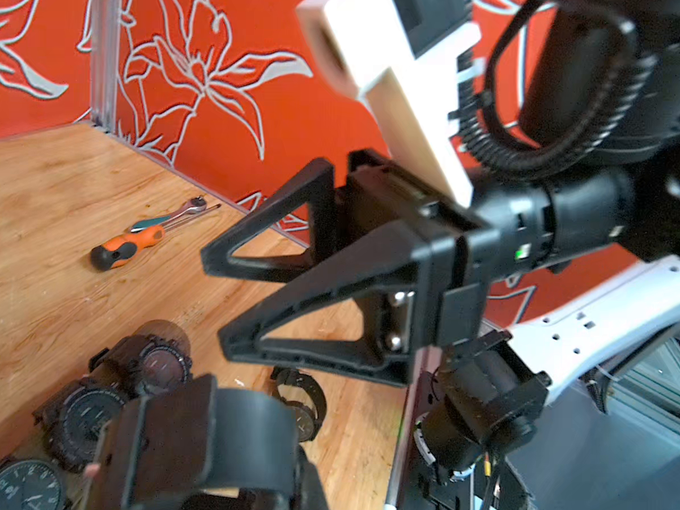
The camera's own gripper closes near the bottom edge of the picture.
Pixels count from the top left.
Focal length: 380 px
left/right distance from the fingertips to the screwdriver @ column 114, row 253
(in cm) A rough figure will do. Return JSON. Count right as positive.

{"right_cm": -21}

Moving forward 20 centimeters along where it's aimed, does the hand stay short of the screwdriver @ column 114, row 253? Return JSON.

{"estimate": true}

